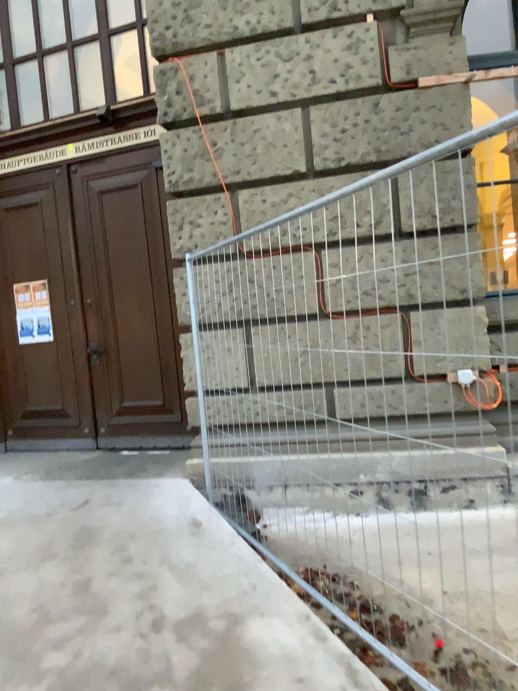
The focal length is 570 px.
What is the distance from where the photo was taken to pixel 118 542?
11.0 feet

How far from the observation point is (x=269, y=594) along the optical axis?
266 cm

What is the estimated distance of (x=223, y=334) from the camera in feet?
11.3

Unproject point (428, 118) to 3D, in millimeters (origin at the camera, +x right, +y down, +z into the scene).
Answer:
(1177, -1507, 3941)

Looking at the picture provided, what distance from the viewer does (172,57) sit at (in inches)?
167

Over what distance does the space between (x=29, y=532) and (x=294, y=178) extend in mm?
2980

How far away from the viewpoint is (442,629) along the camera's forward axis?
6.64ft

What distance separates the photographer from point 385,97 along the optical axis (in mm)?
3986

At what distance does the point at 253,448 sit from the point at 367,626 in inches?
43.5

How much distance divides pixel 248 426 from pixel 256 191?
178cm

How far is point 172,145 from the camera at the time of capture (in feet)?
14.2

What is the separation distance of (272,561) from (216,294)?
61.2 inches

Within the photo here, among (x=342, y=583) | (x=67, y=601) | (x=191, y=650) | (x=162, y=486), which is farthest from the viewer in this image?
(x=162, y=486)

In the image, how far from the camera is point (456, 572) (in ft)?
9.78

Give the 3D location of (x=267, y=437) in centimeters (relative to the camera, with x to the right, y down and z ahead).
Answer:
(5, 56, 323)

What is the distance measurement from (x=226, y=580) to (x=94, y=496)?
1.72 m

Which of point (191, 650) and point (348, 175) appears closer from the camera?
point (191, 650)

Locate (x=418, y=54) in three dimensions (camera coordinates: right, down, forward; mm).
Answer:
(1111, -1965, 3967)

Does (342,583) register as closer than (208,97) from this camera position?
Yes

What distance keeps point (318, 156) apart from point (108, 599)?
3.10 m

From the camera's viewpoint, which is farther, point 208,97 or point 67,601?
point 208,97

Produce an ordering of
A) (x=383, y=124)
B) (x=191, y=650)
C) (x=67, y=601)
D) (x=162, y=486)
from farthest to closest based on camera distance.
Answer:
(x=162, y=486), (x=383, y=124), (x=67, y=601), (x=191, y=650)

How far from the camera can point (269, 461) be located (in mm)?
3301
